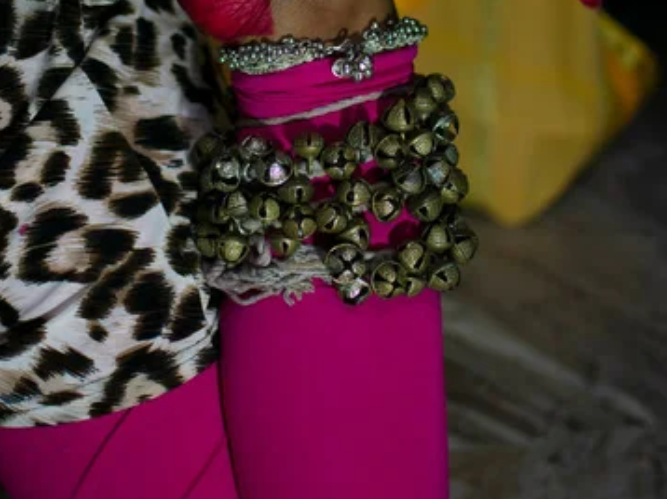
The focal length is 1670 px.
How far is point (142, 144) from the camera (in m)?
0.799
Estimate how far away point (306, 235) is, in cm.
76.0
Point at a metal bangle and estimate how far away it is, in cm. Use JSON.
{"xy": [317, 49], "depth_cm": 77.1}
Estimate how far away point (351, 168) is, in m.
0.763
